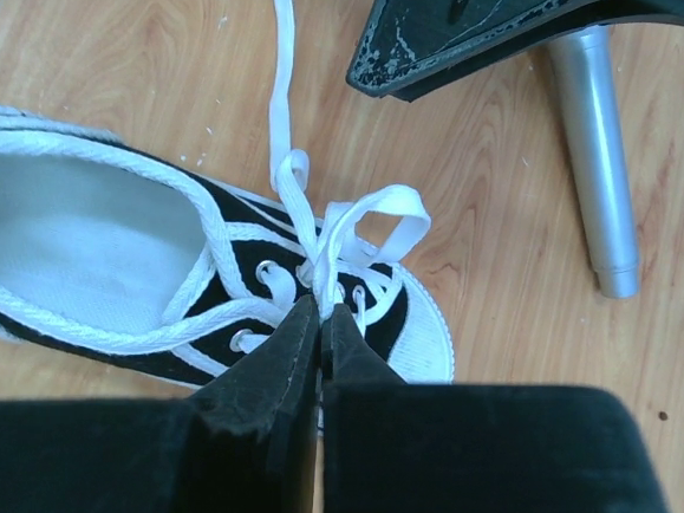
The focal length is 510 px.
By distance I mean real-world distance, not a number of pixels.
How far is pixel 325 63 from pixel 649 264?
0.316m

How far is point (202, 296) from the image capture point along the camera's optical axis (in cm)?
16.9

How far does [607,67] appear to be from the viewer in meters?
0.325

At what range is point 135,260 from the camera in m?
0.189

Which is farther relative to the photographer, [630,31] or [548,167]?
[630,31]

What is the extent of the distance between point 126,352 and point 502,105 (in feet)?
0.913

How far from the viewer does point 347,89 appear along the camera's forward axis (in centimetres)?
27.2

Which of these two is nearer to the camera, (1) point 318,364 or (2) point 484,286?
(1) point 318,364

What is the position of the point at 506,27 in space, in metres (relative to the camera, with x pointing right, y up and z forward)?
(0.045, 0.062, 0.137)

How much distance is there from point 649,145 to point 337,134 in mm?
294

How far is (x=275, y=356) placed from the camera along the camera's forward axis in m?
0.102

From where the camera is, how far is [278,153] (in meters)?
0.250

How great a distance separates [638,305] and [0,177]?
0.429 metres

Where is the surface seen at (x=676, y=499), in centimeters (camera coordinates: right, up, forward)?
(28.5, -20.7, 42.9)

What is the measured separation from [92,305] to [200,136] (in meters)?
0.095

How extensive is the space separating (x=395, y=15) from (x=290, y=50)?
12.0 centimetres

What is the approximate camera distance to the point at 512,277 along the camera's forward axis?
0.333m

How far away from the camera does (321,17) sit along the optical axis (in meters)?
0.265

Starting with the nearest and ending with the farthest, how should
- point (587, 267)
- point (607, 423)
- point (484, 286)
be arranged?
point (607, 423) → point (484, 286) → point (587, 267)

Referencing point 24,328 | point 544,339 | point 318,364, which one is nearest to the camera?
point 318,364

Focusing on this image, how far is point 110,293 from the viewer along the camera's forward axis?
0.599 ft

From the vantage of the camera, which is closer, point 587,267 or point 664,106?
point 587,267

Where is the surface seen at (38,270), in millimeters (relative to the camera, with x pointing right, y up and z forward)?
(-103, -5, 172)
